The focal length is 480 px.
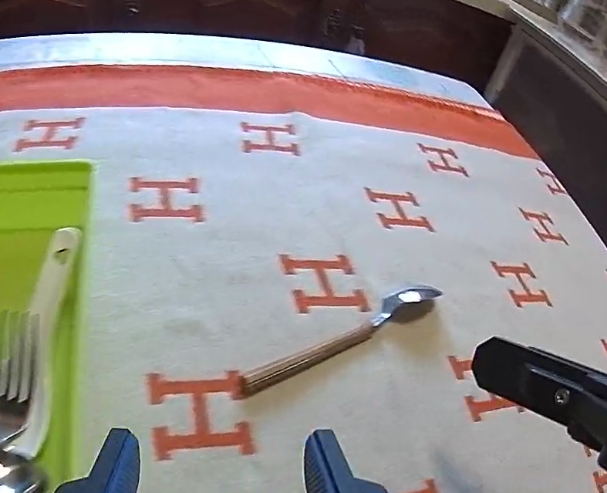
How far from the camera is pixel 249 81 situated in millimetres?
456

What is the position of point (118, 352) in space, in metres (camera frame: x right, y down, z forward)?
(-0.091, 0.052, 0.218)

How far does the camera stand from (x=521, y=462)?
24.0 cm

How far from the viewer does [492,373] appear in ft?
0.499

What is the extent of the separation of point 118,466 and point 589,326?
15.29 inches

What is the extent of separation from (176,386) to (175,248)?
0.091 metres

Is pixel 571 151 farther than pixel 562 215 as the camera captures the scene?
Yes

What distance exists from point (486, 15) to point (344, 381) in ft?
3.230

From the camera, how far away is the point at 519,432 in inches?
10.01

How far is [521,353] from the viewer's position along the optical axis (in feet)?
0.480

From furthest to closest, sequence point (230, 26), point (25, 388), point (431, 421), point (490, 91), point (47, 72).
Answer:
point (490, 91) → point (230, 26) → point (47, 72) → point (431, 421) → point (25, 388)

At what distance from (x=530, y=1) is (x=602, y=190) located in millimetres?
546

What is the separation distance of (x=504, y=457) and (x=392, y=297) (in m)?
0.120

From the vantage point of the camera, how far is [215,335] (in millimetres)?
242

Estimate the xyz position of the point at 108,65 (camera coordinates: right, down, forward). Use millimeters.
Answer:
(-185, -187, 422)

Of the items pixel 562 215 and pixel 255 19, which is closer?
pixel 562 215

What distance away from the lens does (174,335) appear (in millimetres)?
234

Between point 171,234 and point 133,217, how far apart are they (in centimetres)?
2.8

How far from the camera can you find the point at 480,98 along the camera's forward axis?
64.6 centimetres

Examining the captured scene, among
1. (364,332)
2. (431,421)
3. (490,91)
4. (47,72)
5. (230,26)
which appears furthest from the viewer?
(490,91)

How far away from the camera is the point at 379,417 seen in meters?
0.235

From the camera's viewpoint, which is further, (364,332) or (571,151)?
(571,151)

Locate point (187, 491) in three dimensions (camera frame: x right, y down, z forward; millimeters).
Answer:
(-48, 105, 181)
